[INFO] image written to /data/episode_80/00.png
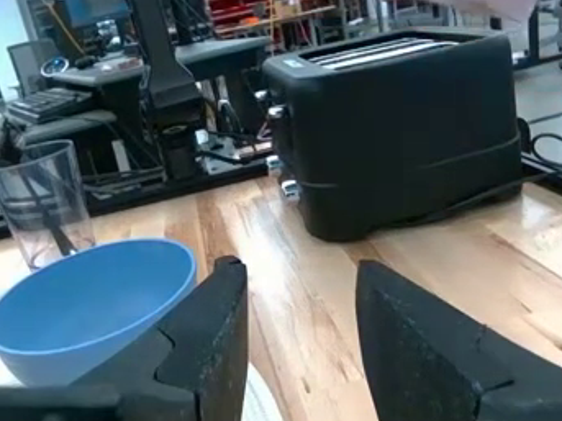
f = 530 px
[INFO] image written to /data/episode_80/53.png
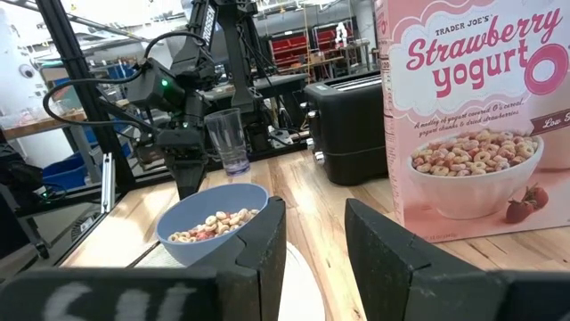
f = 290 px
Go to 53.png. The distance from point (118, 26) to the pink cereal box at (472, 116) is four thousand six hundred twenty-four millimetres.
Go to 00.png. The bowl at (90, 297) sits four hundred thirty-four millimetres from the camera.
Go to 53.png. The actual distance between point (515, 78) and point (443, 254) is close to two hundred seventy millimetres.
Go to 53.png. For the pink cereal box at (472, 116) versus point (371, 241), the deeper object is the pink cereal box at (472, 116).
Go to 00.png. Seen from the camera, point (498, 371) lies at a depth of sixty-seven millimetres.
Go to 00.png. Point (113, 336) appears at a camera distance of three hundred twelve millimetres.
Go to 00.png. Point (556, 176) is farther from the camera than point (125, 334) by two hundred thirty-two millimetres.
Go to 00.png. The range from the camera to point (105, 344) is three hundred thirteen millimetres.
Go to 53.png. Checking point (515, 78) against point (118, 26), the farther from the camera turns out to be point (118, 26).
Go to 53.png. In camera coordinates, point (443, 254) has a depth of sixty-seven millimetres.
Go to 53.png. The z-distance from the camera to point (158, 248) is four hundred sixty millimetres.
